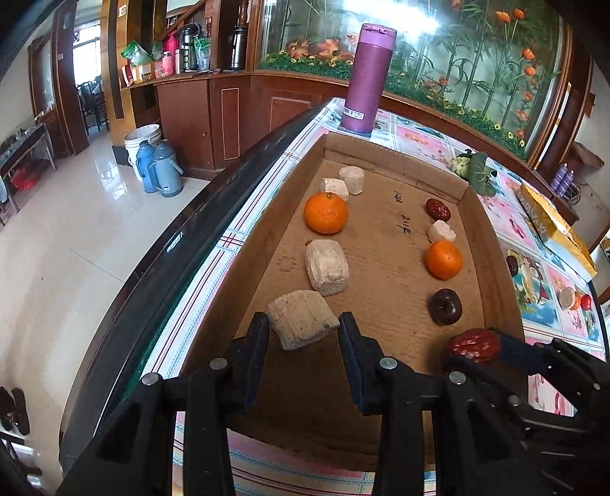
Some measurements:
Depth reading at the purple flask at pixel (368, 78) in inches? Answer: 11.9 inches
Estimate how far from the lens the pale chunk at pixel (301, 319) is. Give it in inches. Answer: 4.3 inches
I'd like to know which is nearer the camera: the dark round fruit at pixel (445, 306) or the shallow cardboard tray at pixel (381, 244). Answer: the dark round fruit
Range to the red date at pixel (439, 209) in inches? Answer: 8.7 inches
Give me the depth of point (135, 349). Give it in inches. Answer: 4.4 inches
